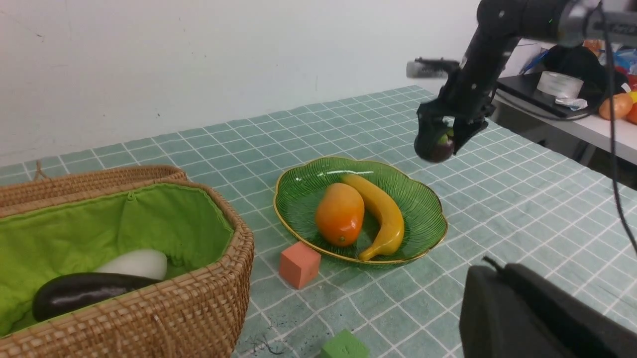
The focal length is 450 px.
[request] After rotating the photo 90 degrees counterclockwise, is the small orange cube at column 299, row 265 higher or lower than the long dark purple eggplant at column 73, row 291?
[reply] Higher.
[request] If a line-scan sensor read this frame column by column starting from the left edge, which would it capture first, the long dark purple eggplant at column 73, row 291 or the small orange cube at column 299, row 265?
[reply] The long dark purple eggplant.
